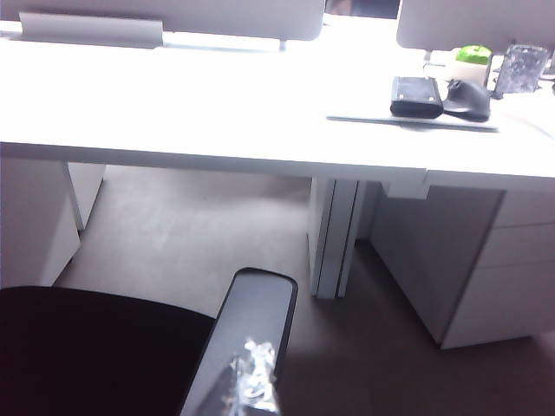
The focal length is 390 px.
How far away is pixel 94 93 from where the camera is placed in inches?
27.13

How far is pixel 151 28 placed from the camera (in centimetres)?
104.1

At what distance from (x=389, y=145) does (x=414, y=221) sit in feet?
2.607

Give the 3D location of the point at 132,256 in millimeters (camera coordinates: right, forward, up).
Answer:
(-581, 1529, -194)

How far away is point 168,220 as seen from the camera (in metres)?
1.748

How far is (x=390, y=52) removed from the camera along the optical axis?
1.221 metres

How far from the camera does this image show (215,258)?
1.554m

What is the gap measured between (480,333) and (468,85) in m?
0.868

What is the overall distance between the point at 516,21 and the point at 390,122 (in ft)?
2.399

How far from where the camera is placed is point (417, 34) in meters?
1.119

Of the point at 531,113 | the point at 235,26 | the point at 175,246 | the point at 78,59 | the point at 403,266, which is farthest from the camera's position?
the point at 175,246

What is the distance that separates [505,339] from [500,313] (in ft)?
0.468

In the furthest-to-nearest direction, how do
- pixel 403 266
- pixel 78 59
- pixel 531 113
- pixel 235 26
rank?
pixel 403 266
pixel 235 26
pixel 78 59
pixel 531 113

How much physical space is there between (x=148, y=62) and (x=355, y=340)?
0.995 meters

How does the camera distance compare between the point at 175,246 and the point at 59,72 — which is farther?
the point at 175,246

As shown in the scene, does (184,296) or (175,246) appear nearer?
(184,296)

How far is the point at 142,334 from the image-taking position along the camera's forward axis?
1.919 ft

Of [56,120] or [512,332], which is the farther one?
[512,332]

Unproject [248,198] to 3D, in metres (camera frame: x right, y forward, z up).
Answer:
(-0.169, 1.954, 0.044)

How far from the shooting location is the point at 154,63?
89.6 centimetres

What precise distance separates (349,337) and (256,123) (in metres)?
0.889

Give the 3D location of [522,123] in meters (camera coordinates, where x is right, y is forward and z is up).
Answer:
(0.438, 0.724, 0.152)

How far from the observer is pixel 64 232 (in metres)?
1.388
